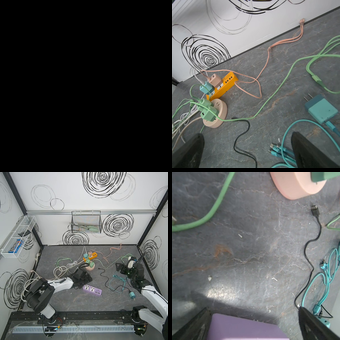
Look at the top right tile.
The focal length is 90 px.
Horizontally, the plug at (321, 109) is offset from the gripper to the right.
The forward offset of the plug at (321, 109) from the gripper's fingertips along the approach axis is 9 centimeters.
